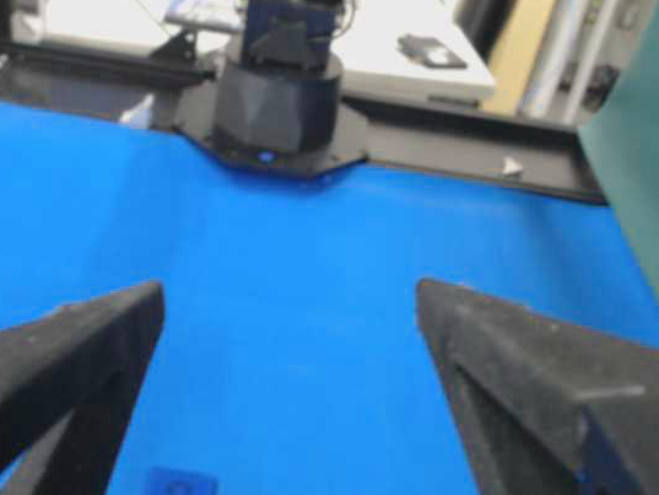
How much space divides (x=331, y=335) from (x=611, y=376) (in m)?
0.511

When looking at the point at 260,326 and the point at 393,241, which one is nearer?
the point at 260,326

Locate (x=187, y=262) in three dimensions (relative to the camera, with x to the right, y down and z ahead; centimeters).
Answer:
(-11.4, 1.2, 63.5)

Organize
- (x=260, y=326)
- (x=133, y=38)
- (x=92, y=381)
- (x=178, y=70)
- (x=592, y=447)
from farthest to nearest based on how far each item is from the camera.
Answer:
(x=133, y=38) > (x=178, y=70) > (x=260, y=326) > (x=92, y=381) > (x=592, y=447)

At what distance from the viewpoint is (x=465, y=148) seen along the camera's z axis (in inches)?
36.05

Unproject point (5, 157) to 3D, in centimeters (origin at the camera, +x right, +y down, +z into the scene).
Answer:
(-28.8, -8.0, 69.9)

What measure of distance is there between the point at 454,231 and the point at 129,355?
0.643 metres

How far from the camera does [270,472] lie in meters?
0.483

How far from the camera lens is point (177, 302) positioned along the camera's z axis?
59.3 cm

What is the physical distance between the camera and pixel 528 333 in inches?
4.36

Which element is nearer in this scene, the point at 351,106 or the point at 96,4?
the point at 351,106

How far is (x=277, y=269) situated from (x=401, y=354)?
5.00 inches

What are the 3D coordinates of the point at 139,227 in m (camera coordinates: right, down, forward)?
(-0.158, -0.016, 0.658)

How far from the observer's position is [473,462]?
128mm

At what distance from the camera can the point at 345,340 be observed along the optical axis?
599mm

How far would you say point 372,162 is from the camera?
83.2cm

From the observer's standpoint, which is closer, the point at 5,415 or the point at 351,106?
the point at 5,415

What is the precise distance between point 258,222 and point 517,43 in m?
2.353

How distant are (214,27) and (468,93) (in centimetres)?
39.6

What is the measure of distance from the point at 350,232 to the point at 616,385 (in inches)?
24.88

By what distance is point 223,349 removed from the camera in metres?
0.563

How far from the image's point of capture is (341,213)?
745 mm

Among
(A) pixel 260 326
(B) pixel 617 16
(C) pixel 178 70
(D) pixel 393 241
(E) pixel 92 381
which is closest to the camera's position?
(E) pixel 92 381
